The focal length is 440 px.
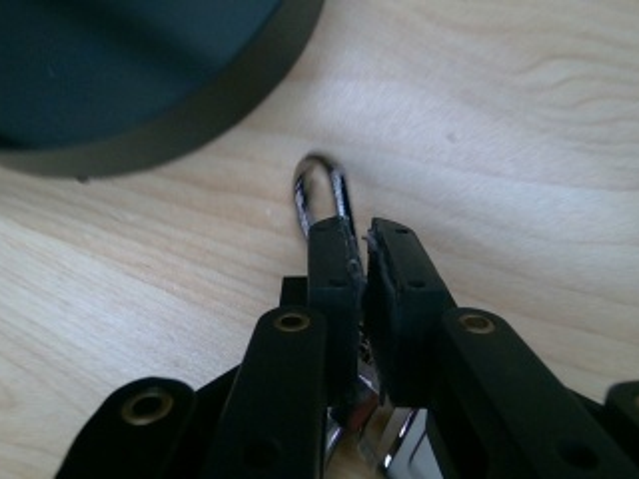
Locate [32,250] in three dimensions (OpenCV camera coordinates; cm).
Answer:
(-8.6, 0.3, 12.9)

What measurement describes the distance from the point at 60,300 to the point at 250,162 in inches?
2.72

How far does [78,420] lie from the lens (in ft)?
0.407

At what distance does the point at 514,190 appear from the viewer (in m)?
0.124

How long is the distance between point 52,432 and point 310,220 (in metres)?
0.096

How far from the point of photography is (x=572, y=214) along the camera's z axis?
123 mm

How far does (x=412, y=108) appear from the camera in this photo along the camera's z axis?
0.127 meters

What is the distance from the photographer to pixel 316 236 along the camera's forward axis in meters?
0.093

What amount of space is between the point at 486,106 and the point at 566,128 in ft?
0.078

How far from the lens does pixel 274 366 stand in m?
0.062

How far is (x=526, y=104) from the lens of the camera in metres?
0.126

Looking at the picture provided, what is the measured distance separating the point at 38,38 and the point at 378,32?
104 mm

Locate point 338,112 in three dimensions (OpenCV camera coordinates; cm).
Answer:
(0.6, -3.7, 12.8)

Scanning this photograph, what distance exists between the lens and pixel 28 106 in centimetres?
13.2

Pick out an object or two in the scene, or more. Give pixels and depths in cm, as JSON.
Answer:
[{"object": "black oval metal tray", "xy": [200, 120], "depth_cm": 11.2}]
